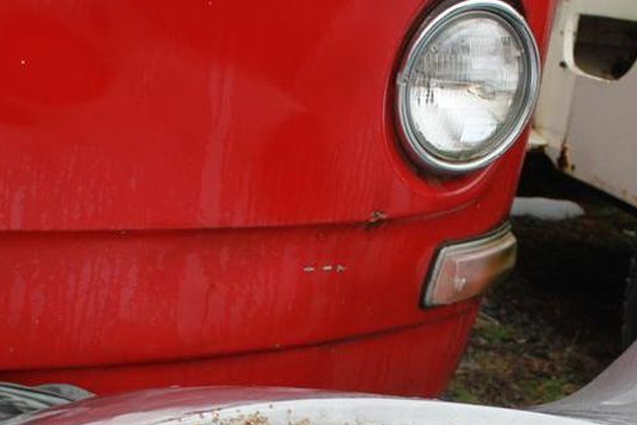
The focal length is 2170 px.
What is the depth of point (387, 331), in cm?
237.1
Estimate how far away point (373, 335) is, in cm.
235.2
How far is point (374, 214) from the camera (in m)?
2.241
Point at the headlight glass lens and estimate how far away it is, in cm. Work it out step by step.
Location: (466, 84)
Edge pixels: (438, 170), (497, 0)
Apparent size = √((497 − 438)² + (170 − 0)²) = 180 px
Physical size ≈ 18.6 cm
Depth = focal length × physical size ÷ apparent size = 2170 × 18.6 ÷ 180 = 224.2 cm
